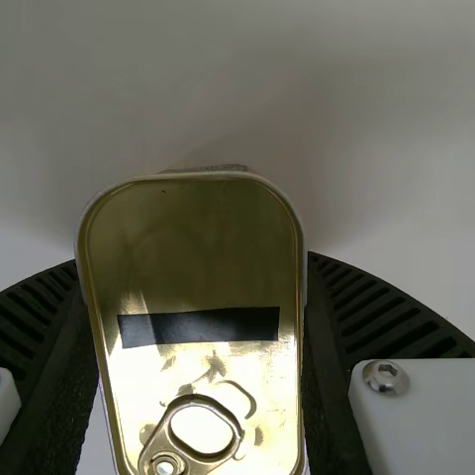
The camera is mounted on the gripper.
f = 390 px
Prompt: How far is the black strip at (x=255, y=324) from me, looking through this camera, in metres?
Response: 0.095

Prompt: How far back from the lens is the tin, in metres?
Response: 0.092

